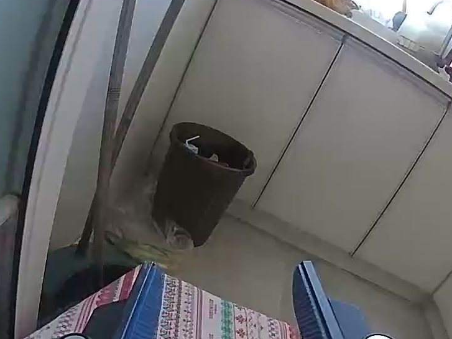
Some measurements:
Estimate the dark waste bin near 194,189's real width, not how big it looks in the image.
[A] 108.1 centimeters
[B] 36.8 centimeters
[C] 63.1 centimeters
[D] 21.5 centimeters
[D]
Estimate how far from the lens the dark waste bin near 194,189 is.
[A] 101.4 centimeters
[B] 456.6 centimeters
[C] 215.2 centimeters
[A]
